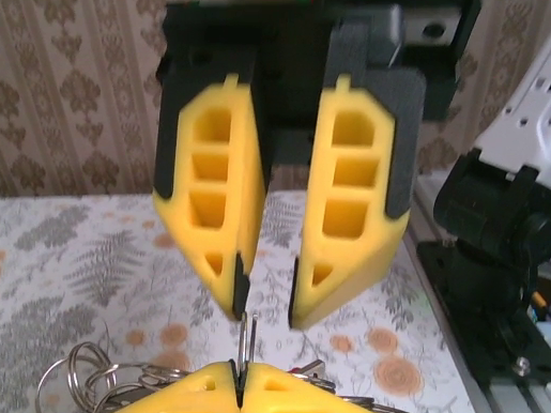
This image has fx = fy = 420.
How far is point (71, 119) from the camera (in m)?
0.692
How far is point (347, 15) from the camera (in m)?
0.117
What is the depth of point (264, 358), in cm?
38.4
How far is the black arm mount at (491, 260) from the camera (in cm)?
34.7
